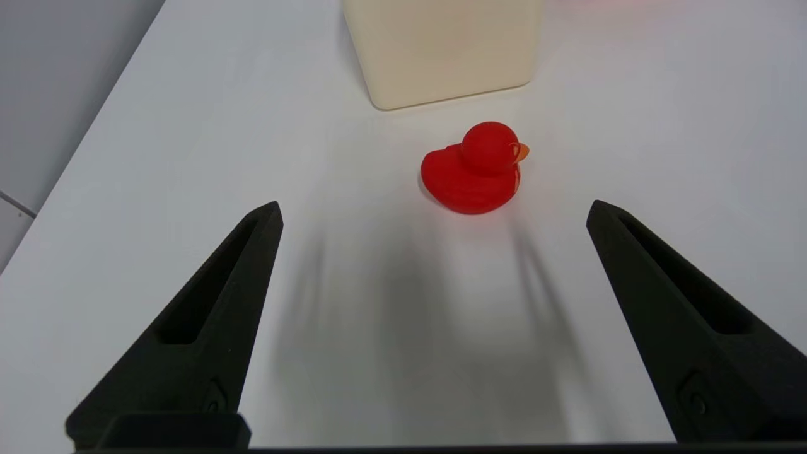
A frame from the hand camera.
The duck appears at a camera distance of 8 in.
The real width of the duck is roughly 2 in.
